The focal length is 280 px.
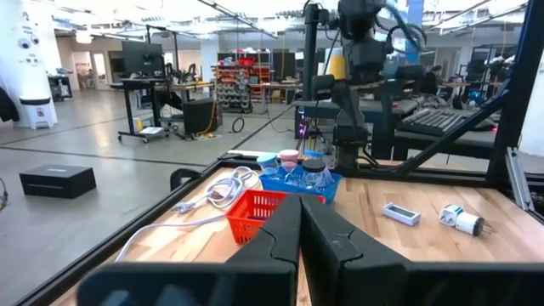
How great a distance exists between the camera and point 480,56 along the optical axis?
4150 mm

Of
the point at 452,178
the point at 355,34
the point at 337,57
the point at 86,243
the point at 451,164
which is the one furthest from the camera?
the point at 86,243

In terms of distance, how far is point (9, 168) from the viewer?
303.1 cm

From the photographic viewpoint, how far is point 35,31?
14.096 feet

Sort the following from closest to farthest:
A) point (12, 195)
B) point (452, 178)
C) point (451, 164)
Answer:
point (452, 178), point (451, 164), point (12, 195)

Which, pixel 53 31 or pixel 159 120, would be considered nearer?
pixel 159 120

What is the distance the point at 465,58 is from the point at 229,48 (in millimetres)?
3924

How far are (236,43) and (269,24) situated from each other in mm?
681

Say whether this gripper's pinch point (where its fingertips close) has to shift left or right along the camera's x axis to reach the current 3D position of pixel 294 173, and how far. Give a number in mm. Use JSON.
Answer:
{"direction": "right", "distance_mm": 33}

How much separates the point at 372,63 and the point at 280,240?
45.7cm

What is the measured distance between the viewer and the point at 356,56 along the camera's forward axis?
0.470 m

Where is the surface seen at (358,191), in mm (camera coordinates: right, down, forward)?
(200, 86, 656)

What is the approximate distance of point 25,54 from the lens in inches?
164.73

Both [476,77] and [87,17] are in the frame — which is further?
[87,17]

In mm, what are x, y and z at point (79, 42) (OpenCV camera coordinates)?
(-3659, -2131, 5108)

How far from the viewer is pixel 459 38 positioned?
4.256m

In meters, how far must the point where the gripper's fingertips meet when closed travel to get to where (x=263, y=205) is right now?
0.424

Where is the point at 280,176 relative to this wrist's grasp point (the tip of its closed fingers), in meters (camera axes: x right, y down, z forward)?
(0.004, 0.026, 0.494)

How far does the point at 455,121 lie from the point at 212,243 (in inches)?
39.40

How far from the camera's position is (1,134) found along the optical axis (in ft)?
14.234

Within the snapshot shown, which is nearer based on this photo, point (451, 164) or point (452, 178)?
point (452, 178)

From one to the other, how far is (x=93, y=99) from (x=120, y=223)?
15.633 feet

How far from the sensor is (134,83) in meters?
3.583

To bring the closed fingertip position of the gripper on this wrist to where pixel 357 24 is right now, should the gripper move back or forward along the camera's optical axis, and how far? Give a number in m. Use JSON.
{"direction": "forward", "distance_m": 0.345}

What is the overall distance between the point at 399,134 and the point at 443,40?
14.259 ft

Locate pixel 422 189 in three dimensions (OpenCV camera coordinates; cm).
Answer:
(36.2, 8.4, 66.7)

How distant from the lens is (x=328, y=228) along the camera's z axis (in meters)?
0.074
